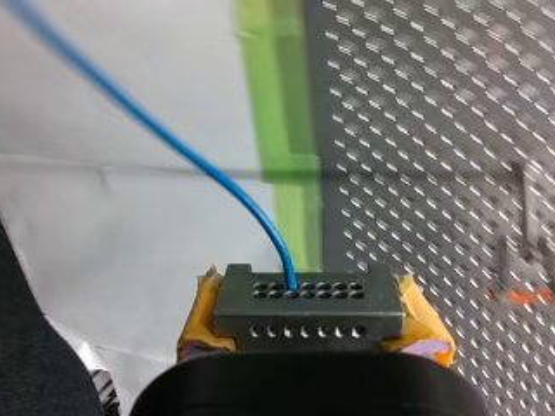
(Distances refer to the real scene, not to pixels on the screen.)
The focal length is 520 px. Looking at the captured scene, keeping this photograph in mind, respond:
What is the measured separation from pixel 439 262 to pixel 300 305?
0.33 meters

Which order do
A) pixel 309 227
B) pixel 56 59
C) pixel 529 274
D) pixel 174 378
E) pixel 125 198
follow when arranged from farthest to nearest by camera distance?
pixel 125 198
pixel 56 59
pixel 309 227
pixel 529 274
pixel 174 378

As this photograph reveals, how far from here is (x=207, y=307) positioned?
0.405 feet

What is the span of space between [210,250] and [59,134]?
0.606ft

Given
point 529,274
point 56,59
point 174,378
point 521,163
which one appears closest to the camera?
point 174,378

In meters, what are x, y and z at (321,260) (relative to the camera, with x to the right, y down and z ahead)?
(0.039, 0.047, 0.456)

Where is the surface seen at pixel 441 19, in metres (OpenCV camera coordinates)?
(0.108, -0.124, 0.345)

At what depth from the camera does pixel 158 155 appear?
48.1cm

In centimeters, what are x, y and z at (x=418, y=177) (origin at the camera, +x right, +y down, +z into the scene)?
(10.7, -2.3, 39.3)

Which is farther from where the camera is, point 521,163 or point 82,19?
point 82,19

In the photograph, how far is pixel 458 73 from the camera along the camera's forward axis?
1.160 feet

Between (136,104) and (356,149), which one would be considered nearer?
(356,149)

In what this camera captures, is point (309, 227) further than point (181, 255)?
No

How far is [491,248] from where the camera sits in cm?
39.9

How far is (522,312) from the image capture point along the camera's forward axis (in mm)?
406

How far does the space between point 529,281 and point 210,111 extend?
28.8 centimetres

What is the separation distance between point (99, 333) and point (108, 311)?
0.05m

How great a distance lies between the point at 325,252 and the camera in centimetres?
45.1

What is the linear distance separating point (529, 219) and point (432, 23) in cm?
15.6

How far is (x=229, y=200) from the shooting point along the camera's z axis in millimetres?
469

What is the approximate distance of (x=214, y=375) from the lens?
8.0cm

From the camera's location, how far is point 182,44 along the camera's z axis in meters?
0.42

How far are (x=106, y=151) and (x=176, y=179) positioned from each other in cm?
7.6
